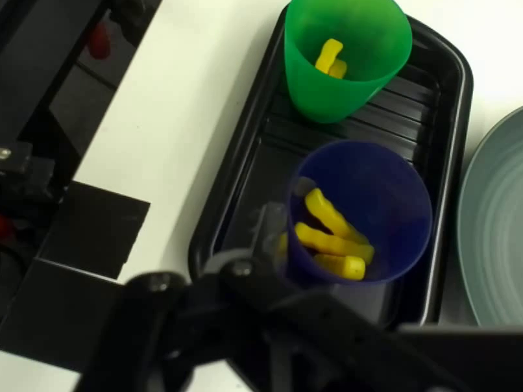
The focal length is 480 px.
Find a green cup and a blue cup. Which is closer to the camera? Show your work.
Green cup: at (357, 49), depth ~ 33.5 cm
Blue cup: at (386, 204), depth ~ 28.4 cm
Comparison: 28.4 < 33.5
Closer: blue cup
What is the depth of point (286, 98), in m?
0.344
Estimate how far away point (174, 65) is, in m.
0.339
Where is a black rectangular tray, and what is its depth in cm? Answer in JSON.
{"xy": [256, 183], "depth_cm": 31.7}
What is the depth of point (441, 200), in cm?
31.6
